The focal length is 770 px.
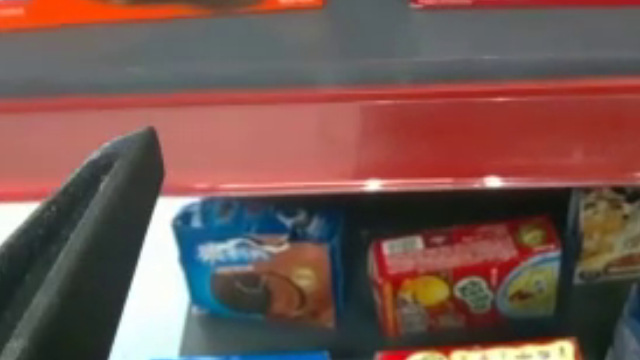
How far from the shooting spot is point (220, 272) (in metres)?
0.640

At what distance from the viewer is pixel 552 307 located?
627mm

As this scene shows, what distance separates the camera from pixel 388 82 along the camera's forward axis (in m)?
0.279

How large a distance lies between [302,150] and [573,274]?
42.2 centimetres

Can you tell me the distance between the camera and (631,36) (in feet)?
0.897

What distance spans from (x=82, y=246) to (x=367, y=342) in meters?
0.561

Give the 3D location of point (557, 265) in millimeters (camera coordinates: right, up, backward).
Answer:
(188, -66, -593)

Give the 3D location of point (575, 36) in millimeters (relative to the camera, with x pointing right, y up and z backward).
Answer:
(94, 53, -276)

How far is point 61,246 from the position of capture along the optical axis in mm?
103

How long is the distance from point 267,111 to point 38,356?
0.642ft

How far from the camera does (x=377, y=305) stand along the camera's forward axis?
2.128 feet

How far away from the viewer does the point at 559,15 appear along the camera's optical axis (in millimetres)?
284

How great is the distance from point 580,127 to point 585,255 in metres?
0.378

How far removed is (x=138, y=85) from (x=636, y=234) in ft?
1.476

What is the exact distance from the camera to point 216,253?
0.629 meters

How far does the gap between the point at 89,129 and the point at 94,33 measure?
3.9cm

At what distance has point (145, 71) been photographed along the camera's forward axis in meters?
0.290

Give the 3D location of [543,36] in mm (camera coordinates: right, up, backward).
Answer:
(82, 53, -278)

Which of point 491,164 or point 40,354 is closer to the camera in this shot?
point 40,354
